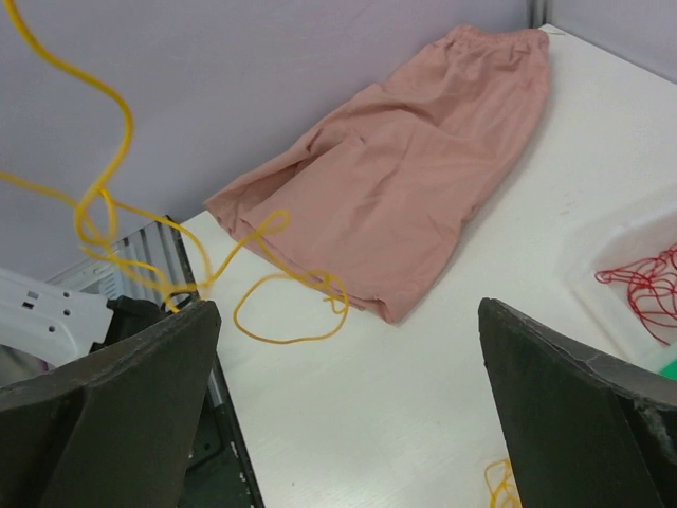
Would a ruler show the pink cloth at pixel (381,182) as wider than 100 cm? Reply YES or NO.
NO
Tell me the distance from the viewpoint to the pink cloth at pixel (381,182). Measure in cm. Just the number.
63.4
